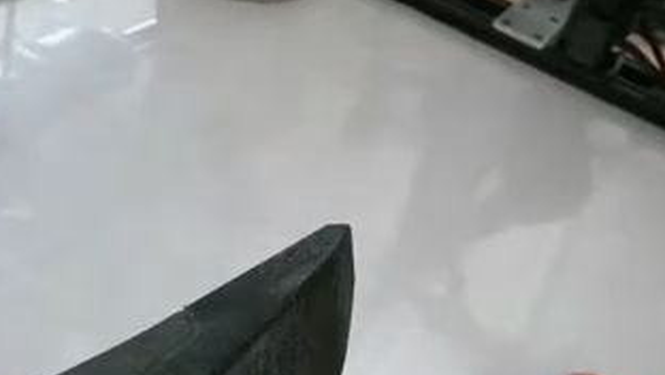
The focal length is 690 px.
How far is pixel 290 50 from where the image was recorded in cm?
52.6

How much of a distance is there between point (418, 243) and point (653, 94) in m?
0.295

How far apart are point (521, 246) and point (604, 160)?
135 mm

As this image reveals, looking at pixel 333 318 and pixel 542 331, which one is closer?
pixel 333 318

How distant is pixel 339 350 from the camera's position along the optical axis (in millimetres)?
102

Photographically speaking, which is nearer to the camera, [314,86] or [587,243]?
[587,243]

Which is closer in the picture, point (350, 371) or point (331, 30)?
point (350, 371)

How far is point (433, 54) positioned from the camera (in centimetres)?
56.3

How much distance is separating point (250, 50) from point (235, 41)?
0.013 metres

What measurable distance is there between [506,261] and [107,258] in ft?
0.682

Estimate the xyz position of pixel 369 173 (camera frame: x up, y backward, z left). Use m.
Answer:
(0.009, -0.434, -0.024)

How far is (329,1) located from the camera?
1.970ft

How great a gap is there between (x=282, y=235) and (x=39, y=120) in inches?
6.01

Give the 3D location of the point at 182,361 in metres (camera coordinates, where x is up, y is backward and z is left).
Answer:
(-0.016, -0.069, 0.013)

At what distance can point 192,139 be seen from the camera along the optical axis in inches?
16.94

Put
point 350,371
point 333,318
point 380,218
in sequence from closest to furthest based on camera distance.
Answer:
point 333,318 < point 350,371 < point 380,218

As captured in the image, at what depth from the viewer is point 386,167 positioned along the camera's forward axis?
442 millimetres

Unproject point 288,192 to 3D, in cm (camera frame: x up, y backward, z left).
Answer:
(-0.3, -40.8, 2.3)

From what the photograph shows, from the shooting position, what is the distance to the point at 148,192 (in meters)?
0.390

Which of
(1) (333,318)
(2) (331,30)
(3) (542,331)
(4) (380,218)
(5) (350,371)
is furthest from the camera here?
(2) (331,30)

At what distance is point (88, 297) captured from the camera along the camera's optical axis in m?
0.336

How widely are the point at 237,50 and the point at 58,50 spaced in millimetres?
112

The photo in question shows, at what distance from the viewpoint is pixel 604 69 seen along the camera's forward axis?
22.29 inches
